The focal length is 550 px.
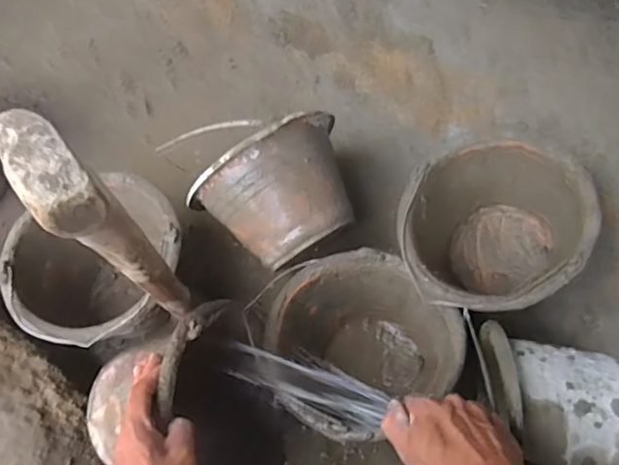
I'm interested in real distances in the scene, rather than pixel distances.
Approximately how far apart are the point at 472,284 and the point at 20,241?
66.7 centimetres

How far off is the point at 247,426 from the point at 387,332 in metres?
0.26

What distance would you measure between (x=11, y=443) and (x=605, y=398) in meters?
0.67

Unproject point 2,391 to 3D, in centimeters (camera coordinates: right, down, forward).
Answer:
(-37.4, 19.6, 69.5)

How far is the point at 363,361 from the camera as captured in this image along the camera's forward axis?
856mm

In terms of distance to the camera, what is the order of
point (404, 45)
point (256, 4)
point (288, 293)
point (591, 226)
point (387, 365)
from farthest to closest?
point (256, 4), point (404, 45), point (387, 365), point (288, 293), point (591, 226)

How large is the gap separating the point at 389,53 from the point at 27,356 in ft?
2.42

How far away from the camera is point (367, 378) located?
84.5cm

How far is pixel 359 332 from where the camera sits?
867mm

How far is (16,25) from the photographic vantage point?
1.19 m

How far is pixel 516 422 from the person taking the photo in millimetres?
533

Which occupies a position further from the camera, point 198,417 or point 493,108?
point 493,108

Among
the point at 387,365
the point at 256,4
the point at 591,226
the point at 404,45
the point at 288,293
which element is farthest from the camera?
the point at 256,4

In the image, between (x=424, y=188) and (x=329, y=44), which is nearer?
(x=424, y=188)

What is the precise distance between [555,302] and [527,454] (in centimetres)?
32.0

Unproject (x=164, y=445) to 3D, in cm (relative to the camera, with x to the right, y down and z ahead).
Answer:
(-13.6, 20.1, 52.0)

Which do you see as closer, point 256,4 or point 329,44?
point 329,44

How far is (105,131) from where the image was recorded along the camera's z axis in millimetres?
1123

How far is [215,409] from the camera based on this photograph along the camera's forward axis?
0.78m

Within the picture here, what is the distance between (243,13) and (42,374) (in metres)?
0.78

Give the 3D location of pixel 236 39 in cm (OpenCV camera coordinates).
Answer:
(-14.0, -37.7, 113.4)

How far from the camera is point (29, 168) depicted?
24.8cm

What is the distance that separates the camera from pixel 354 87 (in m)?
1.02
